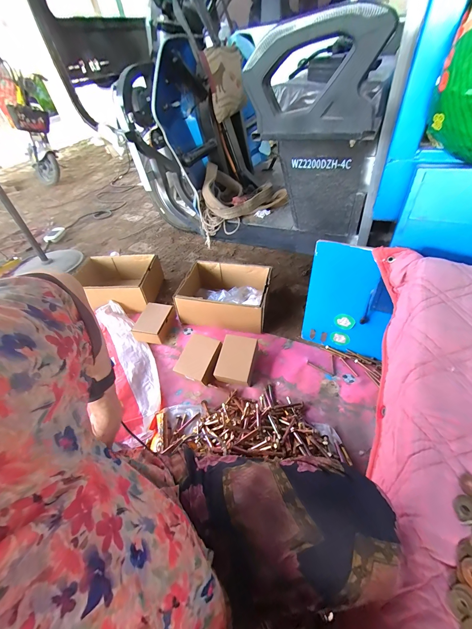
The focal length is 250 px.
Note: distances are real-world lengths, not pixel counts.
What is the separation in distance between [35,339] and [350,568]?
13.28 inches

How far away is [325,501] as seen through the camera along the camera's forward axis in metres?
0.276

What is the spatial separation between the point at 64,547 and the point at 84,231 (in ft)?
7.729

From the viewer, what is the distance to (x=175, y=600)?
0.210m

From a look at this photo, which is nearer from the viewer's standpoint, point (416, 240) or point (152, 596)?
point (152, 596)

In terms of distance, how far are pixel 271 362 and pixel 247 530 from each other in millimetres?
745

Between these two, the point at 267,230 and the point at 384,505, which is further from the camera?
the point at 267,230

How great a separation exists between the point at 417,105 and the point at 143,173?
1015mm

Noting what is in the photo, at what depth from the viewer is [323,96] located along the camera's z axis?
1.945 ft

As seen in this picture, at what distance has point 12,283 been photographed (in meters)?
0.227

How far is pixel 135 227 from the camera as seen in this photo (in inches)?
78.07

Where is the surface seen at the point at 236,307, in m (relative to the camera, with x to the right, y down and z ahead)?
(0.001, -0.029, 1.063)

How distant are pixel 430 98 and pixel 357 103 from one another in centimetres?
14.5

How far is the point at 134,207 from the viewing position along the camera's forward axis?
7.464 feet

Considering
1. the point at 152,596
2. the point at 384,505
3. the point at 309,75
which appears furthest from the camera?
the point at 309,75

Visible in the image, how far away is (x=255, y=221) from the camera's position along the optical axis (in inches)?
45.55

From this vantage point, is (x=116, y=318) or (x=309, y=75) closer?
(x=309, y=75)

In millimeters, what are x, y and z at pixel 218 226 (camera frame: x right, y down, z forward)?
(-81, -416, 1201)

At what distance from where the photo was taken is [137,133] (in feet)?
3.369

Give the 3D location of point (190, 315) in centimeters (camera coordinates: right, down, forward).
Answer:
(-20.9, 0.3, 116.3)

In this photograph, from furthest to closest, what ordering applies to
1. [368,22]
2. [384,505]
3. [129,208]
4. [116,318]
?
1. [129,208]
2. [116,318]
3. [368,22]
4. [384,505]

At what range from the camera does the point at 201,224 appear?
1232 millimetres

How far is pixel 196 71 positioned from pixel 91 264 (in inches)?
40.91
